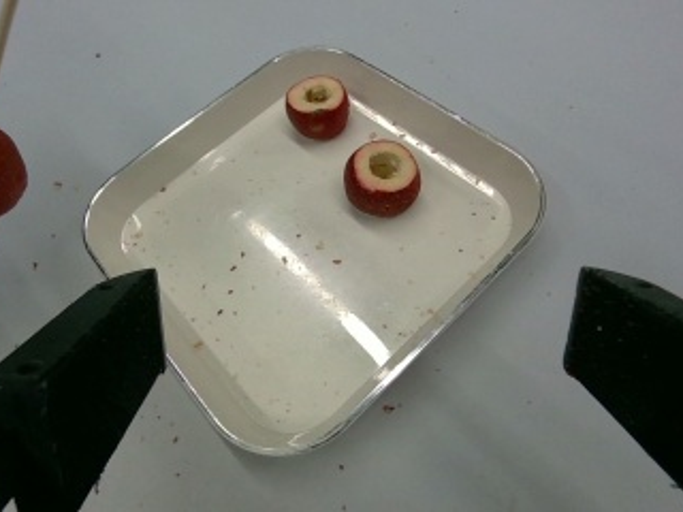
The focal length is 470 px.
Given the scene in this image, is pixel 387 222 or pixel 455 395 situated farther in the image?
pixel 387 222

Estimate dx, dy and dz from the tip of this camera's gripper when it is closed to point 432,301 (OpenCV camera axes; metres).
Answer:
(0.030, 0.011, 0.063)

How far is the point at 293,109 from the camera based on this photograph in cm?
20.8

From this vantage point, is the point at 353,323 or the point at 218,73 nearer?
the point at 353,323

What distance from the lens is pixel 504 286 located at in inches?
7.02

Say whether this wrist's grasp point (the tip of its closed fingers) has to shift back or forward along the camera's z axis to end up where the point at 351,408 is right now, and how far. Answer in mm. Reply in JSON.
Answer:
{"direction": "forward", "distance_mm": 36}

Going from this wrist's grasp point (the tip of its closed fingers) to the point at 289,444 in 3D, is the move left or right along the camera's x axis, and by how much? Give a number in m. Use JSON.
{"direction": "left", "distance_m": 0.021}

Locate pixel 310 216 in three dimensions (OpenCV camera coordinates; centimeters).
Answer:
(-1.4, -1.7, 20.0)

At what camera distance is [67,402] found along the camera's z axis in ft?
0.20

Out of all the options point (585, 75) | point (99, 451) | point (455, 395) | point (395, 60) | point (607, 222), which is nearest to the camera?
point (99, 451)

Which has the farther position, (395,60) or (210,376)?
(395,60)

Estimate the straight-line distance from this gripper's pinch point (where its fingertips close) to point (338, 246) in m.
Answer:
0.08

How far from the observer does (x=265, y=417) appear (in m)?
0.16

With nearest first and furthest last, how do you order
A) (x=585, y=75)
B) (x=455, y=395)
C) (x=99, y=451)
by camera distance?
(x=99, y=451) < (x=455, y=395) < (x=585, y=75)

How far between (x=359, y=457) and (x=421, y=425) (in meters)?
0.02

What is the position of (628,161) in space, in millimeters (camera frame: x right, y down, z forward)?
(120, -40, 199)

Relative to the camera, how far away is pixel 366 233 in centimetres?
19.3

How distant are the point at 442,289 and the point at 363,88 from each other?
10.8cm

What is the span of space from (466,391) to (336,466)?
2.01 inches

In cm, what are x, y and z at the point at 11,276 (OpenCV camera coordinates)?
(-15.4, 0.9, 20.9)

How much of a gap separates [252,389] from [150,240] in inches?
3.40

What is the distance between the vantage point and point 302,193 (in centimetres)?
20.7

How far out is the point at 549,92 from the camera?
222mm

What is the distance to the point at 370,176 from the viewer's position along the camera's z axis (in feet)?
0.60

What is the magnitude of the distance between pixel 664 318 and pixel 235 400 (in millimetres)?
134

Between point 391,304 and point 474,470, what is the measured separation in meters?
0.06

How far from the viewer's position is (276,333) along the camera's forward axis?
176 millimetres
